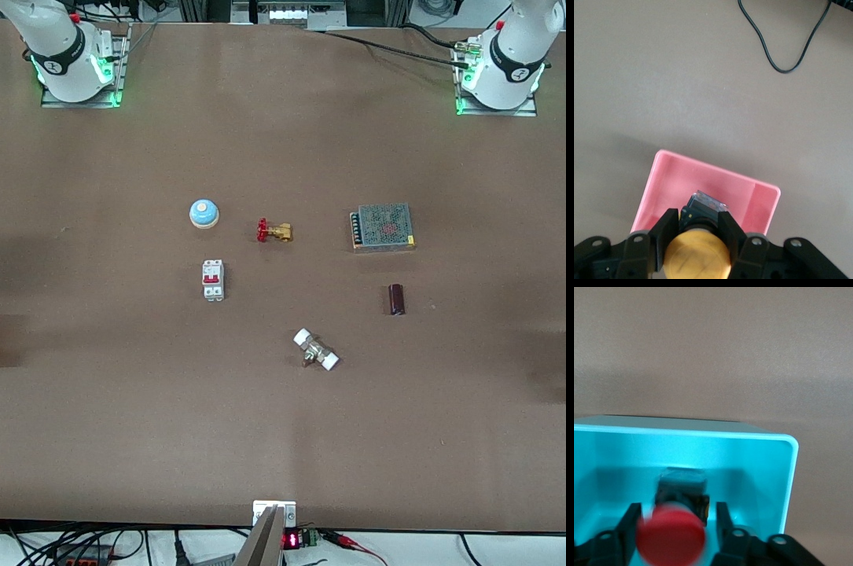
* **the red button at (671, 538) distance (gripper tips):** 4.1 centimeters
